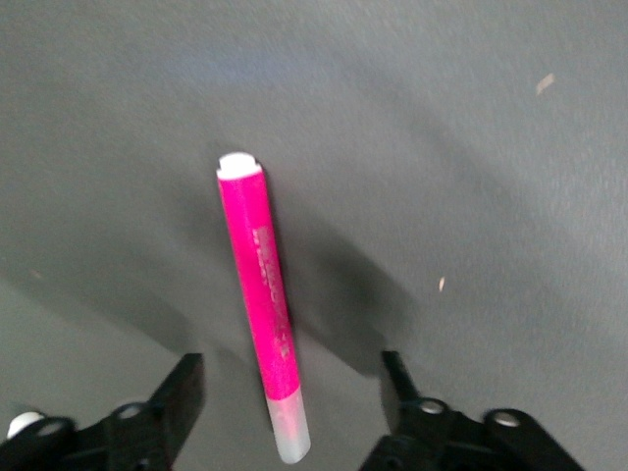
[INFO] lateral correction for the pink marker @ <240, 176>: Left.
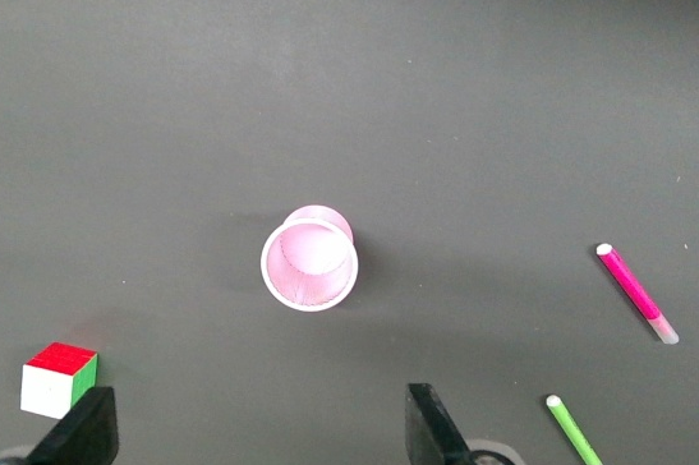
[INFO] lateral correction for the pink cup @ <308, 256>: Right.
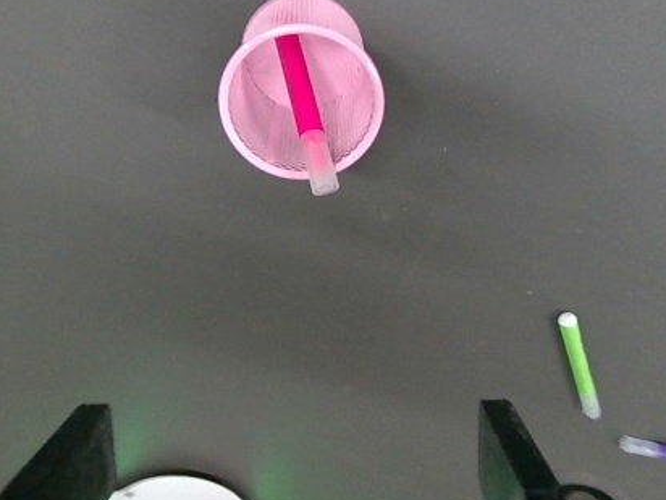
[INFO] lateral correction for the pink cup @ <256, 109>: Left.
